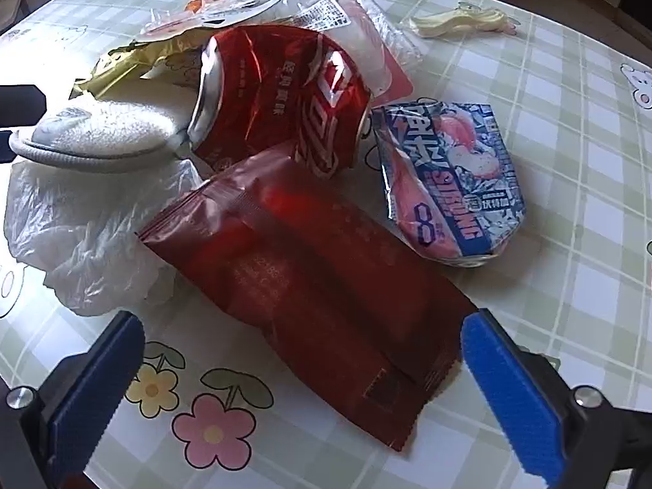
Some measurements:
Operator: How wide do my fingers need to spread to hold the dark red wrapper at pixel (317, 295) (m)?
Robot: Approx. 0.072 m.
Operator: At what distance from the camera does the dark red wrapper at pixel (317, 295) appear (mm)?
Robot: Approx. 159 mm.
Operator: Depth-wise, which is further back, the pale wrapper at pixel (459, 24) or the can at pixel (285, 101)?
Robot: The pale wrapper.
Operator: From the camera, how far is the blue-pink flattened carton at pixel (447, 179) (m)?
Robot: Approx. 0.221 m.
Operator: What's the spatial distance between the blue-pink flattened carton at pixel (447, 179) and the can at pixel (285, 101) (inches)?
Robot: Approx. 4.0 in.
